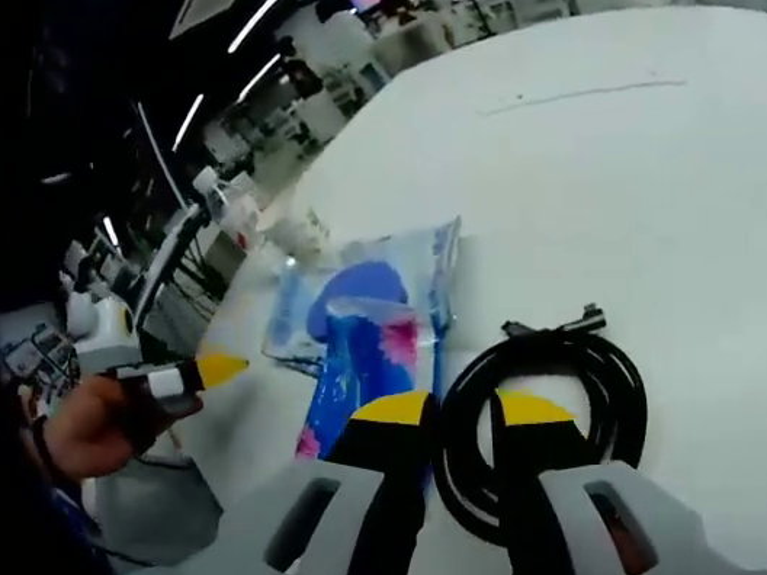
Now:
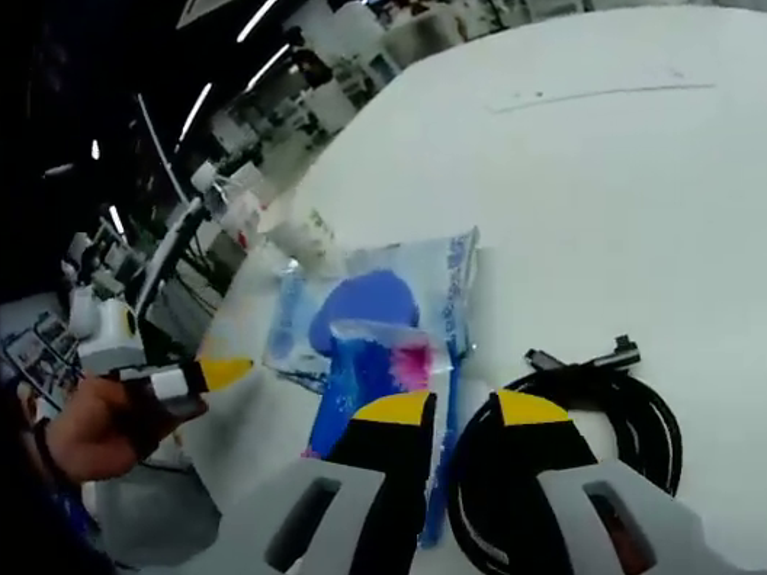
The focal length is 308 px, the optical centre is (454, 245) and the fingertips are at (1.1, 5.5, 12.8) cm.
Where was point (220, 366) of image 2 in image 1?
[216, 362]
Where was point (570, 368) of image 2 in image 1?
[540, 333]
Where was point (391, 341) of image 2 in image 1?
[381, 318]
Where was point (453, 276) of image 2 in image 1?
[438, 261]
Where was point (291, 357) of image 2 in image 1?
[289, 345]
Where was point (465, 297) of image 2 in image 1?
[448, 278]
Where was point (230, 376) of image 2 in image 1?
[226, 373]
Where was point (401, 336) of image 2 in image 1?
[390, 312]
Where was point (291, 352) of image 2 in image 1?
[289, 339]
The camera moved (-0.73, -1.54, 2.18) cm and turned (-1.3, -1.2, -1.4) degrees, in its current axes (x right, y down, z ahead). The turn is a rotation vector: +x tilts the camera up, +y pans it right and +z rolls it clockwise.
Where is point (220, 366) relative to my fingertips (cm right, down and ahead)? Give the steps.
Same point in image 1: (216, 362)
Lens distortion: too large to triangulate
Depth by eye ≈ 18.7 cm
Right of the camera ≈ -19.7 cm
Down from the camera ≈ 10.2 cm
Offset = (right, down, depth) − fingertips = (-19.7, 10.2, 18.7) − (1.1, 5.5, 12.8) = (-20.8, 4.7, 5.9) cm
If I closed now, would that point be between the fingertips? no
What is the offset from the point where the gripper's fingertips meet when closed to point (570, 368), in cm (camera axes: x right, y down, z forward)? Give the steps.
Same point in image 1: (540, 333)
Lens distortion: too large to triangulate
Depth by eye ≈ 13.4 cm
Right of the camera ≈ 5.6 cm
Down from the camera ≈ 6.0 cm
Offset = (right, down, depth) − fingertips = (5.6, 6.0, 13.4) − (1.1, 5.5, 12.8) = (4.5, 0.5, 0.6) cm
If I closed now, would that point be between the fingertips? maybe
